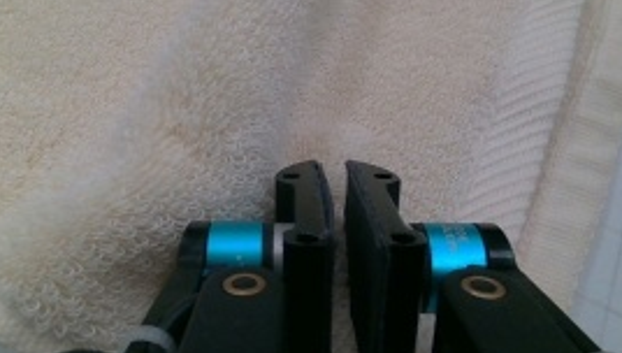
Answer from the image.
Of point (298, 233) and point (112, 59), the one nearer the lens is point (298, 233).
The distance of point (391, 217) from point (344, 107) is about 42 millimeters.
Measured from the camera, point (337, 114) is 117 millimeters away.
